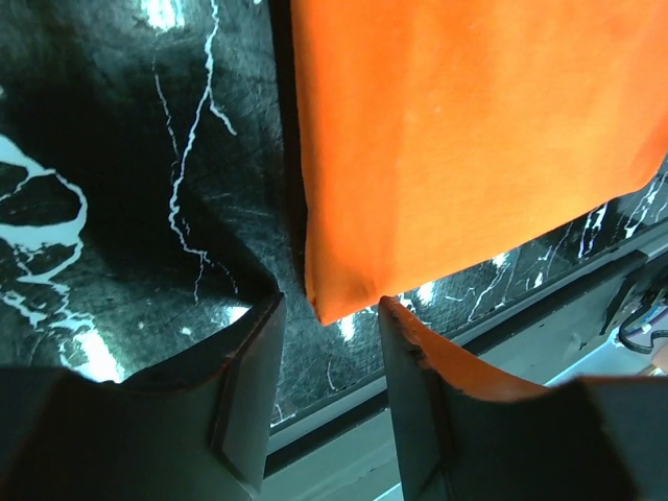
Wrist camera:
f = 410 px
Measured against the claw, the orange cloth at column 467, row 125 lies right.
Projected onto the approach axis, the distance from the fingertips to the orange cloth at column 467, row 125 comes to 1.4 in.
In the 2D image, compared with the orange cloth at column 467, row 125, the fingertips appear lower.
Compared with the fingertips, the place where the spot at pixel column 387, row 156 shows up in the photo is higher.
